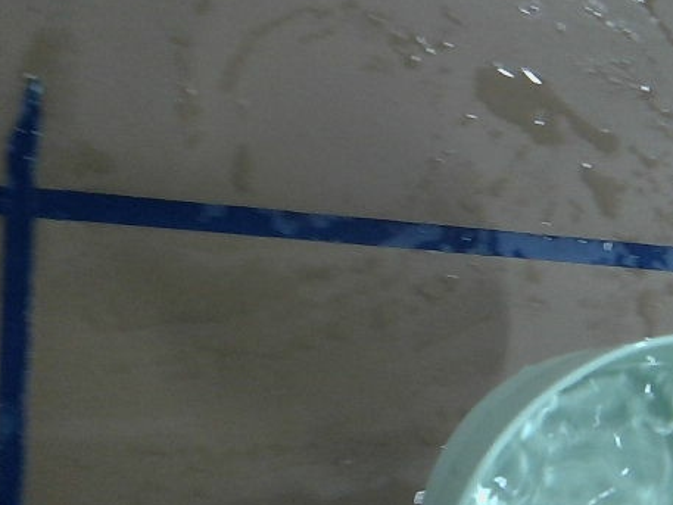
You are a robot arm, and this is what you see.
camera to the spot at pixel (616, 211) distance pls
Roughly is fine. 0.27 metres from the camera.
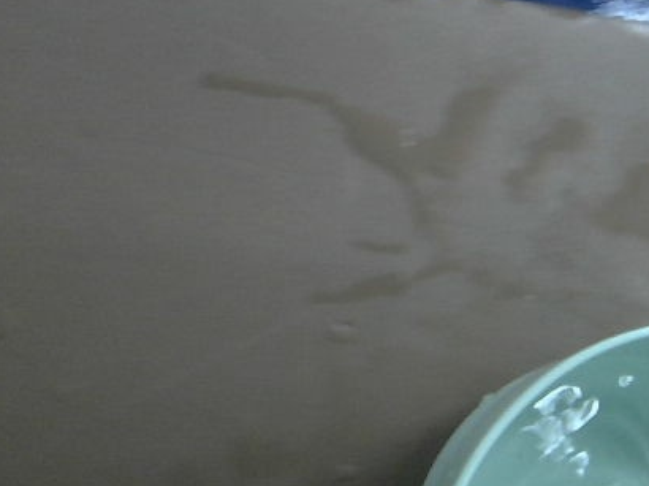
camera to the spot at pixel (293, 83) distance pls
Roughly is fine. 0.18 metres from the camera.
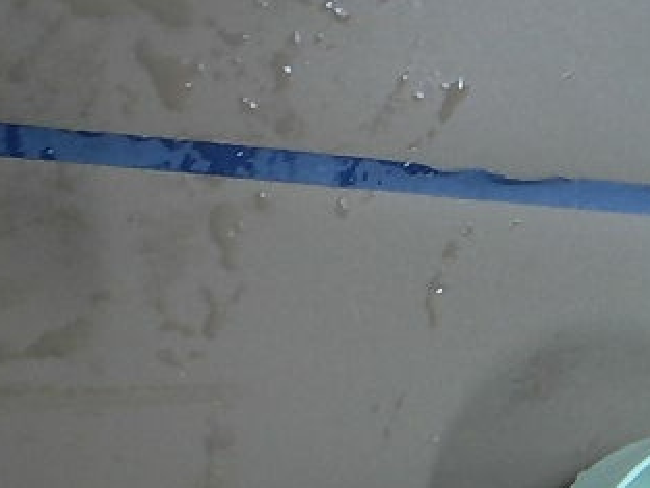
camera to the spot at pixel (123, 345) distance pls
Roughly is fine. 0.28 metres from the camera.
